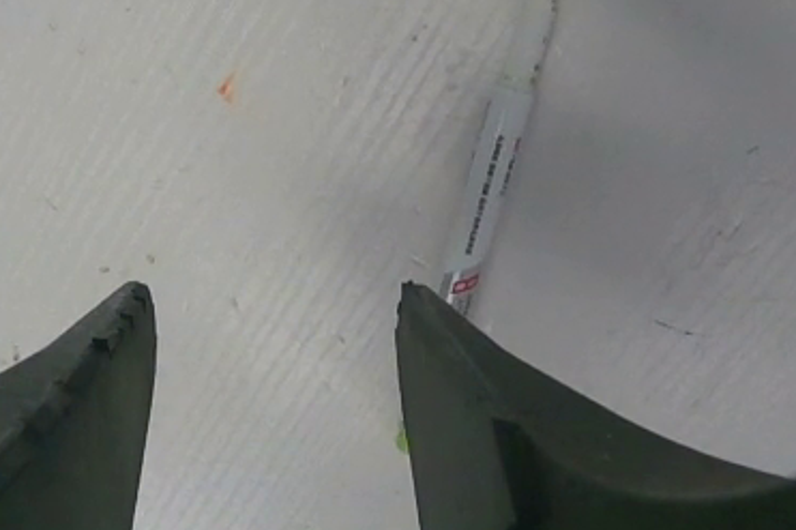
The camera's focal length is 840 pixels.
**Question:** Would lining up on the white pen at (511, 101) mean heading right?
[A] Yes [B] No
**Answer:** [A]

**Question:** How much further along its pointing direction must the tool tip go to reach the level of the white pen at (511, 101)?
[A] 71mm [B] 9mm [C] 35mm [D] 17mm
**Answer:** [A]

